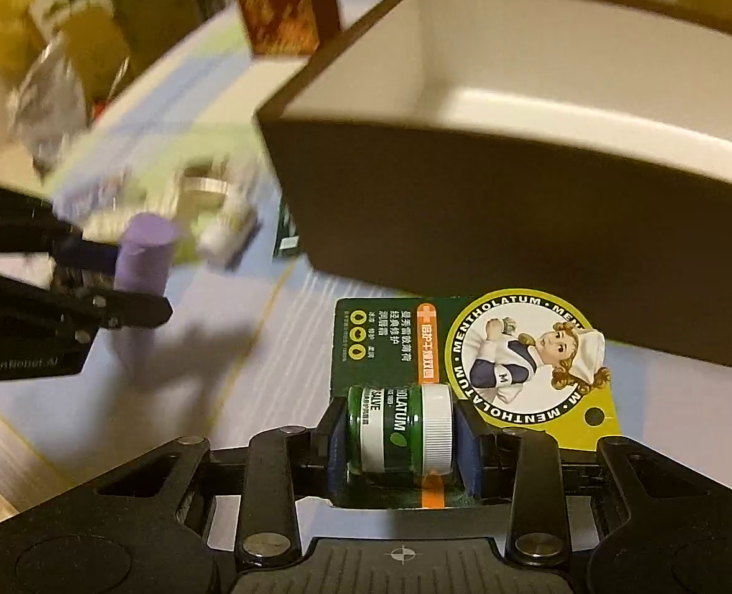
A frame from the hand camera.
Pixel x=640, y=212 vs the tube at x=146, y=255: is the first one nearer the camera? yes
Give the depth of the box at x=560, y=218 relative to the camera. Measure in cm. 18.1 centimeters
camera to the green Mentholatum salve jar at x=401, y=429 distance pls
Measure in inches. 5.0 inches
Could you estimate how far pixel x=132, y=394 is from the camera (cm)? 26.5 centimeters
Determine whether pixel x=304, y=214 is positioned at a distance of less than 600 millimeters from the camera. yes
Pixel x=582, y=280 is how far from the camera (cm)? 20.4 centimeters
